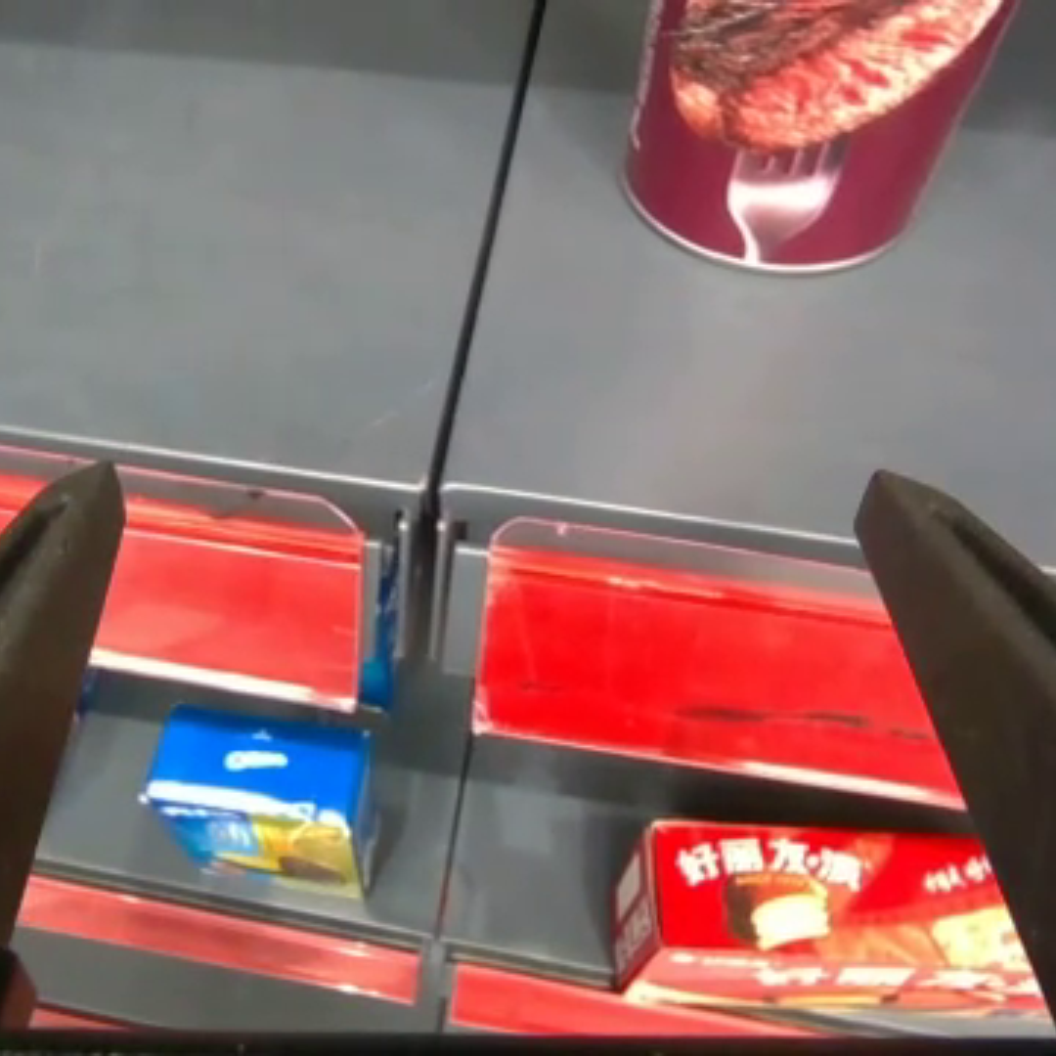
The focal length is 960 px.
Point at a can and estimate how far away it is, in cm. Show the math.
Location: (802, 92)
Edges: (632, 136), (948, 136)
Span in the image = 948 - 632 = 316 px
Physical span: about 6.7 cm
Distance from the camera = focal length * physical span / span in the image = 960 * 6.7 / 316 = 20.4 cm
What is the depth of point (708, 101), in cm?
20.0
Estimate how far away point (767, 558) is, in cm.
18.0
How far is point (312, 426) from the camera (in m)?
0.200
